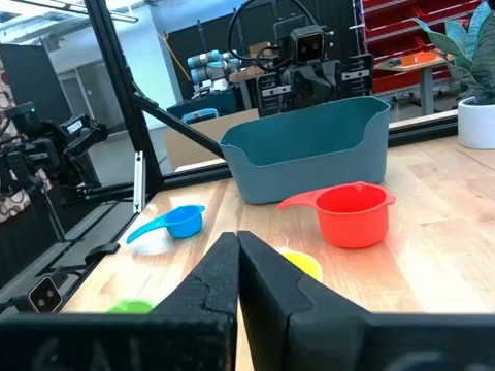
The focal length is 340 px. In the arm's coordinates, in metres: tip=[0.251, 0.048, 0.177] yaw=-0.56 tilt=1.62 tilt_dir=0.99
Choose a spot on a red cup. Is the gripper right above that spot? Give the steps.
Red cup: at (355, 225)
Where the gripper would land: below the image
Gap right in the image: about 0.132 m
Gap up in the image: about 0.249 m
Image right, in the arm's axes = (cos(yaw), sin(yaw)) = (cos(-0.56), sin(-0.56)) = (0.847, -0.531)
Image up, in the arm's axes = (-sin(yaw), cos(yaw)) = (0.531, 0.847)
Move = gap right * image right + gap up * image up = 0.132 * (0.847, -0.531) + 0.249 * (0.531, 0.847) = (0.244, 0.141) m
Target = tip + move = (0.251, 0.048) + (0.244, 0.141) = (0.495, 0.189) m
Distance to move = sqrt(0.244^2 + 0.141^2) = 0.282 m
Lined up (within 0.02 m)? 0.282 >= 0.02, so no
